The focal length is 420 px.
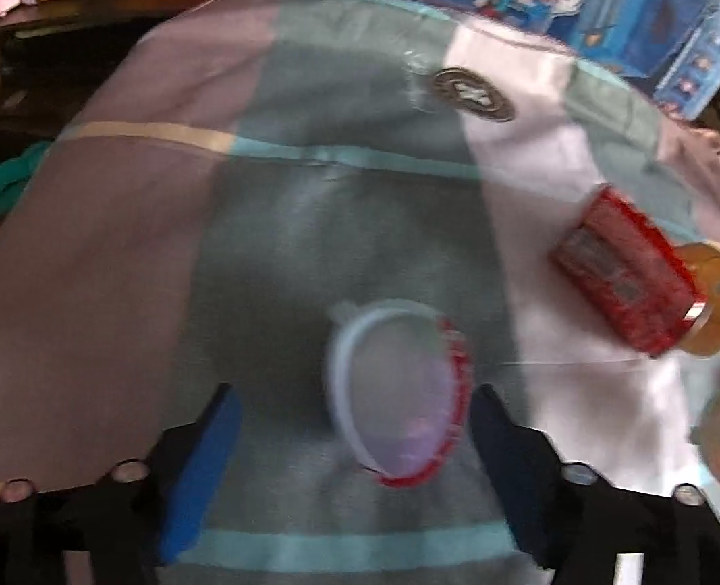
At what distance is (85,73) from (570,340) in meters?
0.658

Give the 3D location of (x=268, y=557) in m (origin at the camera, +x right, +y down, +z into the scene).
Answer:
(-0.034, 0.099, 0.129)

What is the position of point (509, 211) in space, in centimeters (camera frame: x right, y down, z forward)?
(9.4, -5.1, 24.7)

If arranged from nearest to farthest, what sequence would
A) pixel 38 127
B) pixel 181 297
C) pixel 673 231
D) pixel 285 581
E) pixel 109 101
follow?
pixel 285 581 → pixel 181 297 → pixel 109 101 → pixel 673 231 → pixel 38 127

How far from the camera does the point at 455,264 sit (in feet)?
0.705

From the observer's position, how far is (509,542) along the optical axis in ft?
0.477

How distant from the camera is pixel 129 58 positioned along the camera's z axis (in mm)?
257

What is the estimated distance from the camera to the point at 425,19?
1.009 feet

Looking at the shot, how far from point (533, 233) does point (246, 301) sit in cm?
17.5

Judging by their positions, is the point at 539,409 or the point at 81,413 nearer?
the point at 81,413

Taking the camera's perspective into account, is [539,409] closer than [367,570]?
No

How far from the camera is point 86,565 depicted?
0.347 feet

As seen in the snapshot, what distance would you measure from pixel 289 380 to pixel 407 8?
1.060 feet

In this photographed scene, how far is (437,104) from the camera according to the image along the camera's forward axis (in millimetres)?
302

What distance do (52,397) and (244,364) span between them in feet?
0.288

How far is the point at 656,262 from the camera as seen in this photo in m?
0.179

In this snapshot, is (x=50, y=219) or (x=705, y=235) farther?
(x=705, y=235)

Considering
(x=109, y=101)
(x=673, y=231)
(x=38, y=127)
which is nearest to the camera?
(x=109, y=101)

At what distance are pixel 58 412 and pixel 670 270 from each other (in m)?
0.300

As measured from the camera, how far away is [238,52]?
0.939ft

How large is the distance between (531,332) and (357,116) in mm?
182

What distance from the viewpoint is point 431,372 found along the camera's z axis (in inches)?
6.31

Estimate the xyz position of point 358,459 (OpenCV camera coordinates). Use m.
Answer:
(0.000, 0.062, 0.145)
